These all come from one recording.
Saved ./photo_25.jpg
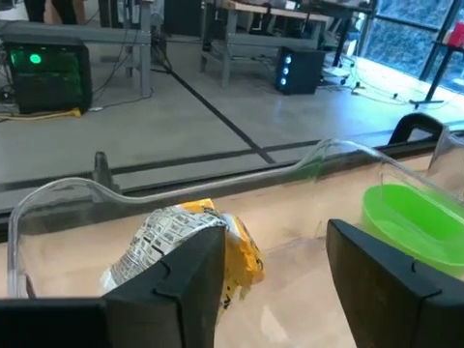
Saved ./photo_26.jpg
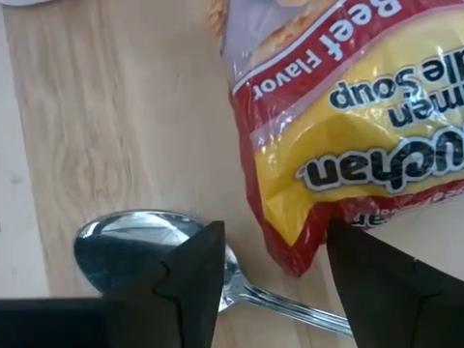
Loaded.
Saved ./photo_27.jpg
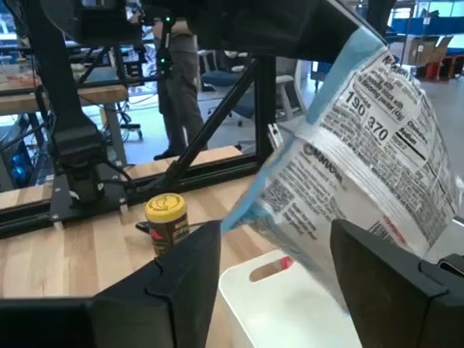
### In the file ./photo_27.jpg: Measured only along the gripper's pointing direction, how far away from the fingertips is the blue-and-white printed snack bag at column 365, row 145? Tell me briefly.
Around 1.5 inches forward.

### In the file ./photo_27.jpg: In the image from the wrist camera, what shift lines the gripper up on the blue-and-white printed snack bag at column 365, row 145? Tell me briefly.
About 1.6 inches right and 0.8 inches up.

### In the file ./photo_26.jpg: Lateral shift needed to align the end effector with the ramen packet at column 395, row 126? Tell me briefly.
About 1.3 inches right.

